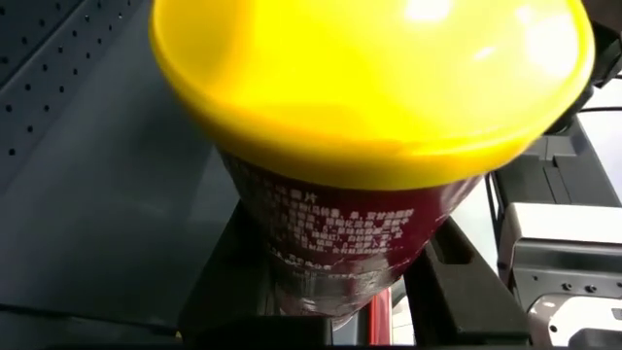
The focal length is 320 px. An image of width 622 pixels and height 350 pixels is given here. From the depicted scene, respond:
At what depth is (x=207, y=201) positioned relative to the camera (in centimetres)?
25.9

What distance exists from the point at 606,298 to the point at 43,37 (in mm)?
633

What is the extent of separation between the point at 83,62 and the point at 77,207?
170 mm

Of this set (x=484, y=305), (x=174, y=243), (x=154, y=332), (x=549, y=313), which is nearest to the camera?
(x=484, y=305)

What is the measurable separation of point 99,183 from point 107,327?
4.56 inches

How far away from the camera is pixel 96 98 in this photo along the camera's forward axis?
12.46 inches

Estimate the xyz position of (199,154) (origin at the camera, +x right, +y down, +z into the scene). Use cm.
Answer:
(-9.7, -2.5, 28.3)

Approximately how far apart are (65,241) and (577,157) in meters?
0.585

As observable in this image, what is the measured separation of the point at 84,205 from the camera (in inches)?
9.92

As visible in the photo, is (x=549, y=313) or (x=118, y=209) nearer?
(x=118, y=209)

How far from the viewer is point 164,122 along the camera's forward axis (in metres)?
0.301

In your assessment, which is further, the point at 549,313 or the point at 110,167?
the point at 549,313

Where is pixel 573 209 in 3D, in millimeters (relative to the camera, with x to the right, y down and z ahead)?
(328, 33, 398)

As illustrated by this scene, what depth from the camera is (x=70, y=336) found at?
0.206 m

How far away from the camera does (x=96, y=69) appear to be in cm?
34.0

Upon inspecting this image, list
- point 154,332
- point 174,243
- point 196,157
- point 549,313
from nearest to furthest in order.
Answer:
point 154,332 < point 174,243 < point 196,157 < point 549,313

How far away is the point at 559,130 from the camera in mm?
446

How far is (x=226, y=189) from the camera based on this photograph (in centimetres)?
26.6

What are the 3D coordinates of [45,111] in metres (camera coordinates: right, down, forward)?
(-0.238, -0.065, 0.289)

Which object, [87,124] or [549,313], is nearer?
[87,124]

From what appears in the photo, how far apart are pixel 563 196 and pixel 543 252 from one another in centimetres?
7.9

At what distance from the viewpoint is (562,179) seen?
0.424 meters

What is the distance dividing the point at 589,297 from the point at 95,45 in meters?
0.621
